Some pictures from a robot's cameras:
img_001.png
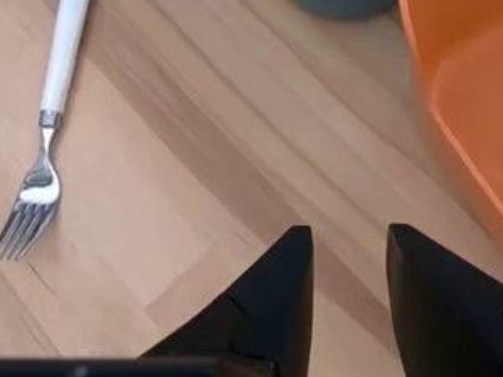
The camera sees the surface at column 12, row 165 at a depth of 32 cm.
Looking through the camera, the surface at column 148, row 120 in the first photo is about 32 cm away.
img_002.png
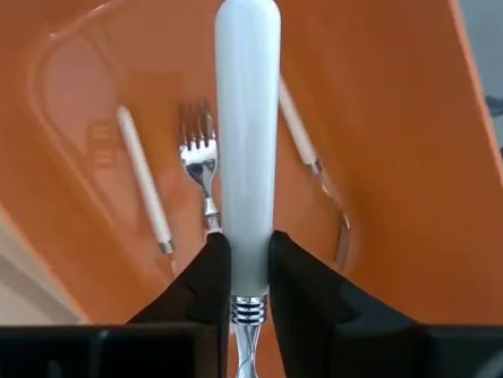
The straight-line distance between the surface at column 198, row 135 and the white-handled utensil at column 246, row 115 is 15 cm.
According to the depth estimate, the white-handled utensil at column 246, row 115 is 8 cm from the camera.
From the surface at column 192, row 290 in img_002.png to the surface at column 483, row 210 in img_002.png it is 15 cm.
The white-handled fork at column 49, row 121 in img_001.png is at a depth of 32 cm.
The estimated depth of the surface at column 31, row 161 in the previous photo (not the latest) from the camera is 32 cm.
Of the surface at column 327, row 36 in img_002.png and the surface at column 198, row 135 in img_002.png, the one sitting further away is the surface at column 198, row 135 in img_002.png.
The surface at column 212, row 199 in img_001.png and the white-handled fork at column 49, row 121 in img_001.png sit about 11 cm from each other.
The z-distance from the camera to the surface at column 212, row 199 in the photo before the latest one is 30 cm.
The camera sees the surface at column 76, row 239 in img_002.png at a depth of 19 cm.
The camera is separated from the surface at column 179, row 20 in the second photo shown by 21 cm.
